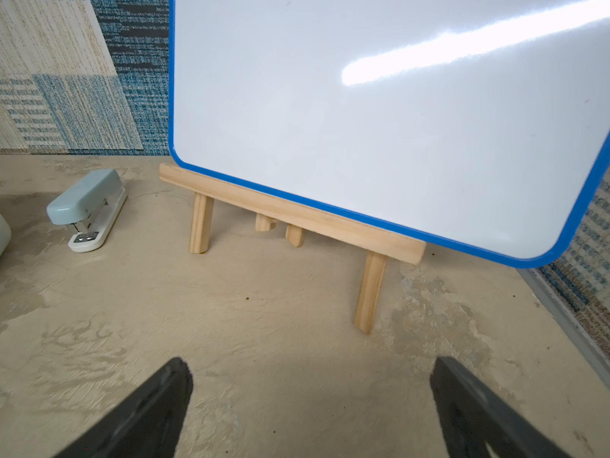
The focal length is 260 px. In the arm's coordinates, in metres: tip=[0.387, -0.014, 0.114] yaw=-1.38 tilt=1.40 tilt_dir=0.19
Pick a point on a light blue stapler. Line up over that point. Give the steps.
Light blue stapler: at (85, 208)
Where the gripper would land: below the image
Gap right in the image ≈ -0.227 m
Gap up in the image ≈ 0.167 m
Image right, in the arm's axes = (cos(yaw), sin(yaw)) = (cos(-1.38), sin(-1.38)) = (0.190, -0.982)
Image up, in the arm's axes = (-sin(yaw), cos(yaw)) = (0.982, 0.190)
Move = gap right × image right + gap up × image up = -0.227 × (0.190, -0.982) + 0.167 × (0.982, 0.190) = (0.121, 0.255) m
Target = tip + move = (0.387, -0.014) + (0.121, 0.255) = (0.508, 0.241) m
Length of the move = √(0.121² + 0.255²) = 0.282 m
Already lined up (within 0.02 m)? 0.282 ≥ 0.02, so no
